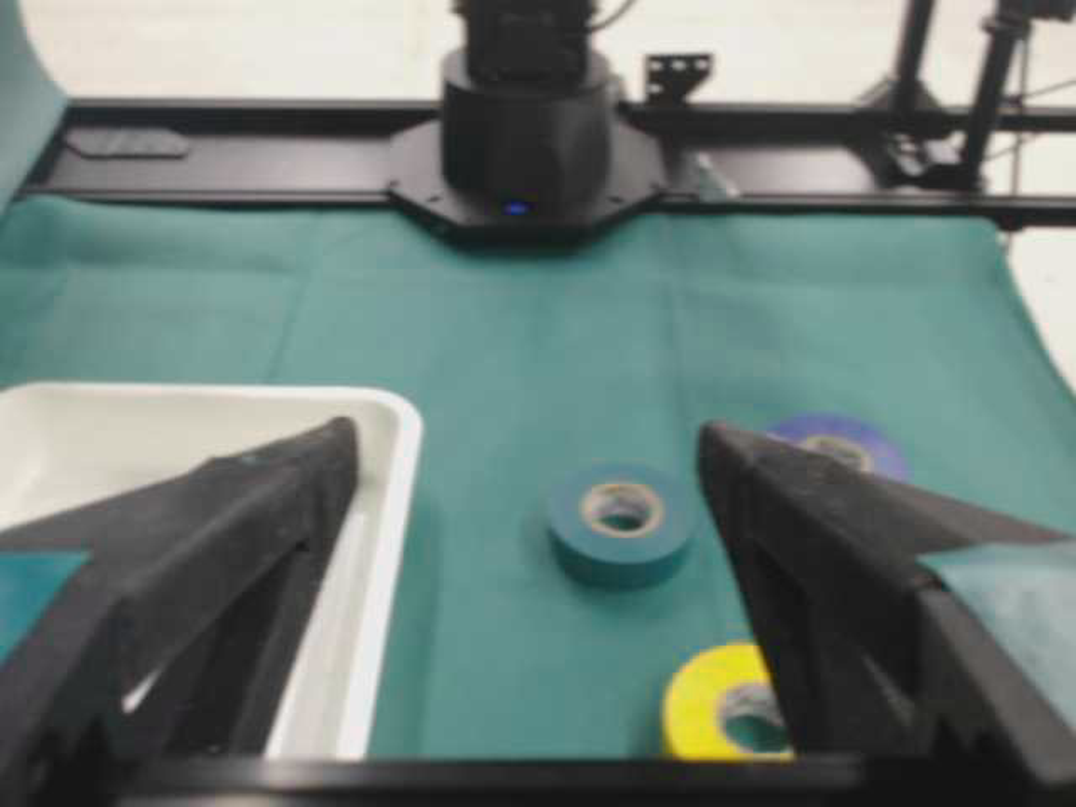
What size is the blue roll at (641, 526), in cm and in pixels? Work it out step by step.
Real size ≈ 6.9 cm
Opposite edges: (550, 526), (693, 526)
Apparent size = 693 − 550 = 143 px
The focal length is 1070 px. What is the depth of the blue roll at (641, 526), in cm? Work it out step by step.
Depth = focal length × real size / apparent size = 1070 × 6.9 / 143 = 51.6 cm
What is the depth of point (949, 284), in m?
0.732
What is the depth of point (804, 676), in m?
0.133
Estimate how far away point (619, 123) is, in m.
0.883
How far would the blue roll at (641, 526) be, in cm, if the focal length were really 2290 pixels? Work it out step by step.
Depth = focal length × real size / apparent size = 2290 × 6.9 / 143 = 110.5 cm
